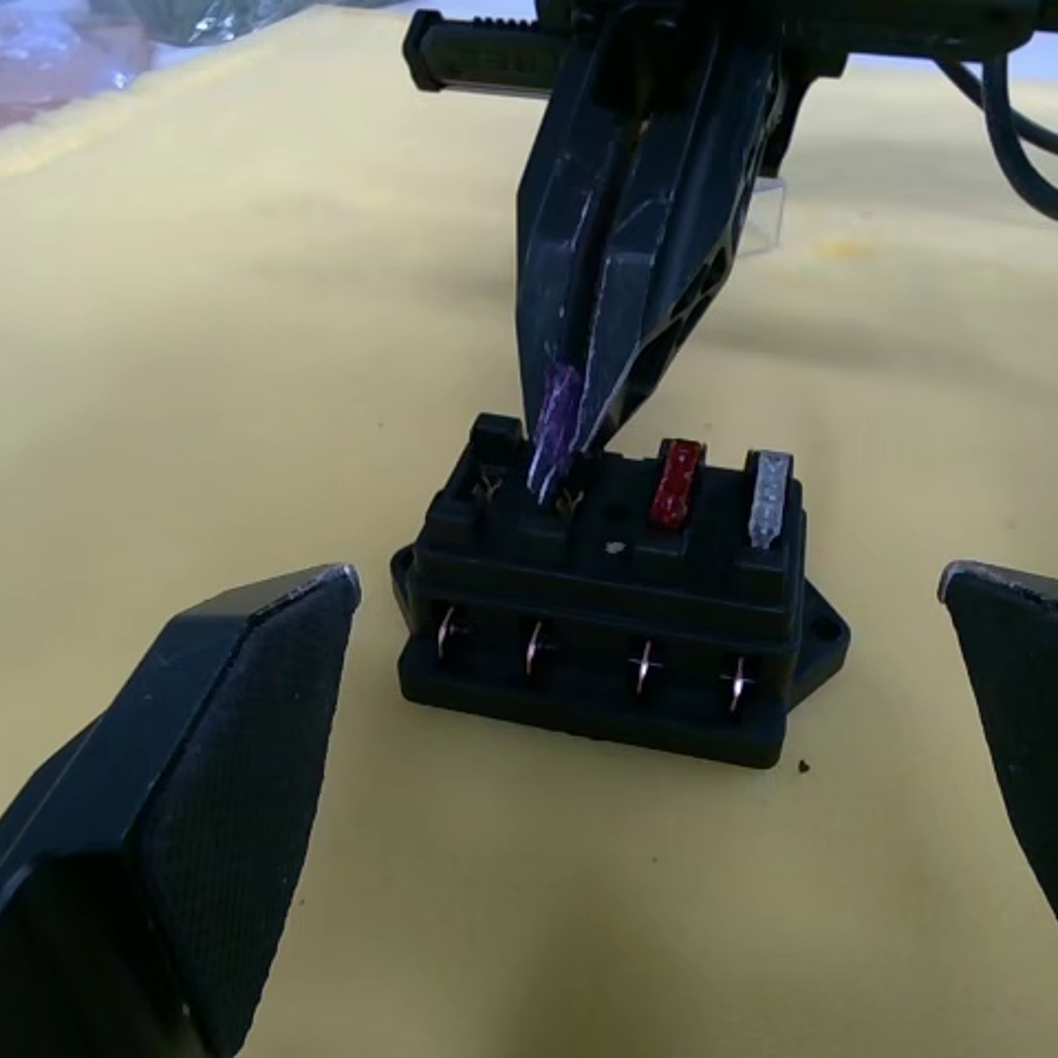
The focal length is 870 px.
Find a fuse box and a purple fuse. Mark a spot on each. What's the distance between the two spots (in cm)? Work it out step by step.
Fuse box: at (616, 602), depth ≈ 13.5 cm
Purple fuse: at (556, 422), depth ≈ 13.0 cm
Offset across the image ≈ 2.9 cm
Depth offset = 13.5 − 13.0 = 0.5 cm
Total distance = √(offset across the image² + depth offset²) = √(2.9² + 0.5²) = 2.9 cm
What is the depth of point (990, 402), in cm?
21.8
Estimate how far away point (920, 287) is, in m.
0.262
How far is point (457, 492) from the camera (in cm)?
14.3
